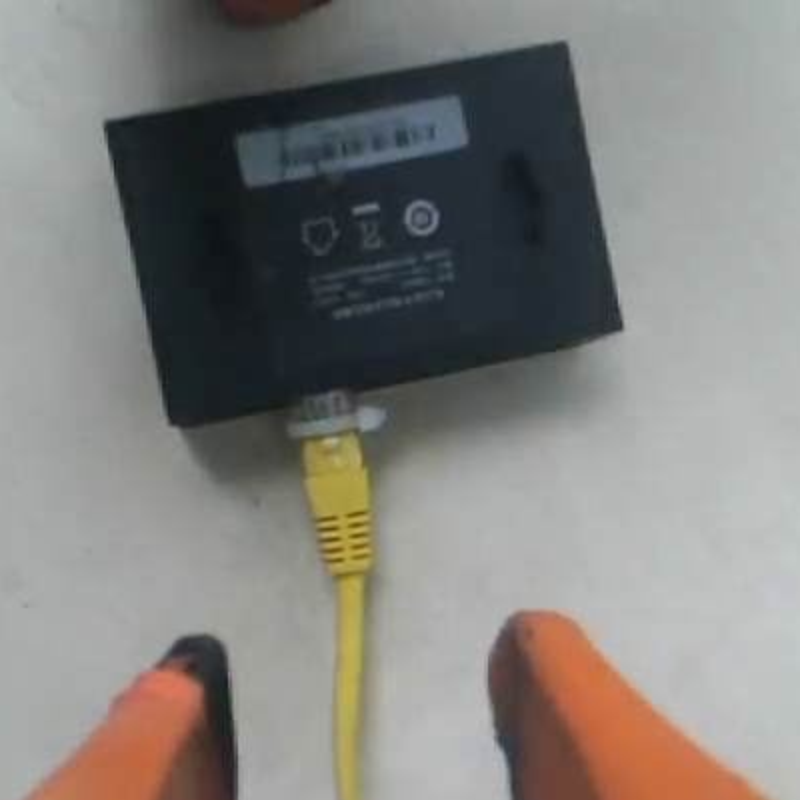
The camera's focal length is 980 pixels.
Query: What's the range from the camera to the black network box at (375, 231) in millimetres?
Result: 172 mm.
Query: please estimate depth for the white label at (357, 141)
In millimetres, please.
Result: About 172 mm.
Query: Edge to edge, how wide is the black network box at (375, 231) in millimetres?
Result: Roughly 53 mm.
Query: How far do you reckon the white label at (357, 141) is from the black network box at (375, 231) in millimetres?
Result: Roughly 16 mm.
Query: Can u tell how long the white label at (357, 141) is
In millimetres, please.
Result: 40 mm.
